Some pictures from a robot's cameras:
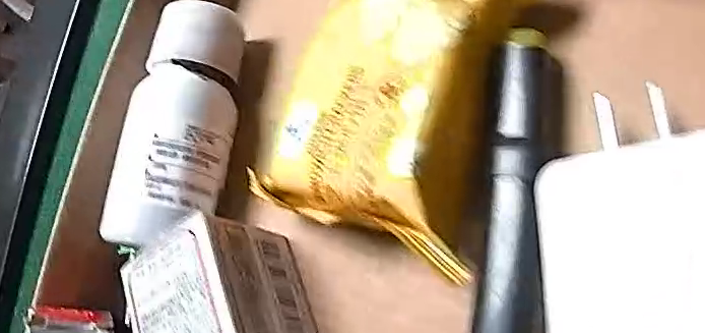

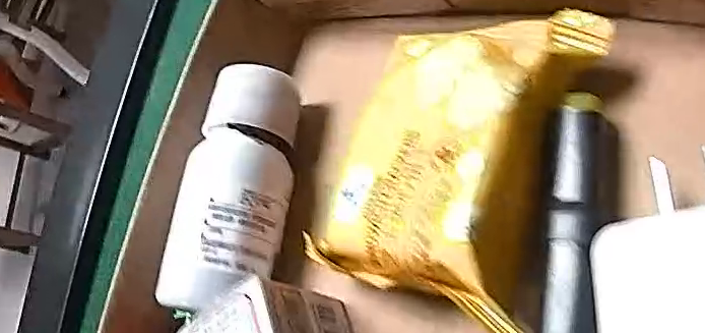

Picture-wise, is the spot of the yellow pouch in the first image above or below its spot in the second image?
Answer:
Above
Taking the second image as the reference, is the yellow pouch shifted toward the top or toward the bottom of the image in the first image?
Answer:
Toward the top
